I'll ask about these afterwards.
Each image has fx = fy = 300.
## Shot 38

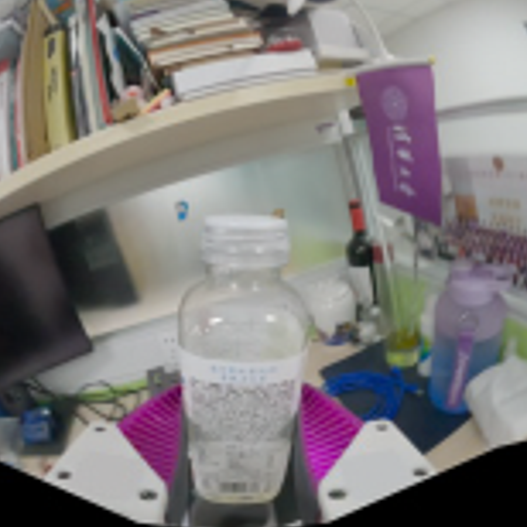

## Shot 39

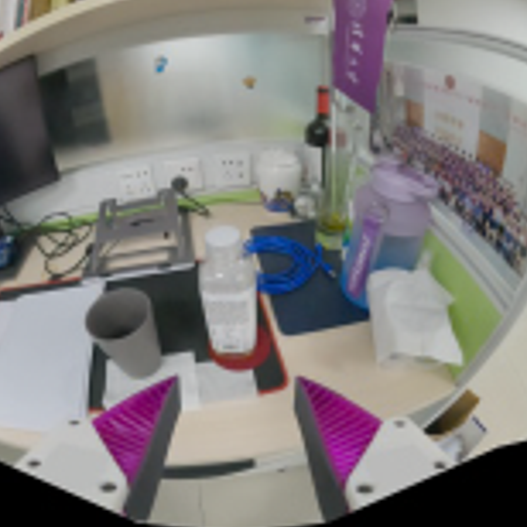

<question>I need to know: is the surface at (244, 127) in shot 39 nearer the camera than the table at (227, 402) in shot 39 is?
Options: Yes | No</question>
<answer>No</answer>
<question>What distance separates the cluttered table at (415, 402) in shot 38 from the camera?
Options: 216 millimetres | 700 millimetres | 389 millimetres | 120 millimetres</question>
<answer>389 millimetres</answer>
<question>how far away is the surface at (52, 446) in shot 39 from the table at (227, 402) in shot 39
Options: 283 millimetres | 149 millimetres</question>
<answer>283 millimetres</answer>
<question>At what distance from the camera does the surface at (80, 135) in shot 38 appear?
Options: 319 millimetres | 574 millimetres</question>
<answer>319 millimetres</answer>
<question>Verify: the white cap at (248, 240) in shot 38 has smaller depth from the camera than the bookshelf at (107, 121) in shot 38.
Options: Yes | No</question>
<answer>Yes</answer>
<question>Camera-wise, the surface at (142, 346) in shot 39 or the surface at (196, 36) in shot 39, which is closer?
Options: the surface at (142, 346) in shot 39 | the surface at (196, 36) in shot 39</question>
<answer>the surface at (142, 346) in shot 39</answer>
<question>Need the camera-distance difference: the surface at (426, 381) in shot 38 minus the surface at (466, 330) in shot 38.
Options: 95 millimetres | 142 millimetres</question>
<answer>142 millimetres</answer>
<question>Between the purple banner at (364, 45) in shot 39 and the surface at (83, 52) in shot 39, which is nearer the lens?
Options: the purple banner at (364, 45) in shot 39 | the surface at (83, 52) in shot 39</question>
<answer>the purple banner at (364, 45) in shot 39</answer>
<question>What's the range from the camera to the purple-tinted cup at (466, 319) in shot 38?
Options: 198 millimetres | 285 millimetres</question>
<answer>285 millimetres</answer>
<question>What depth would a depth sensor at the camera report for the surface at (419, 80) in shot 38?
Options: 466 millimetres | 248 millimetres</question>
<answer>248 millimetres</answer>
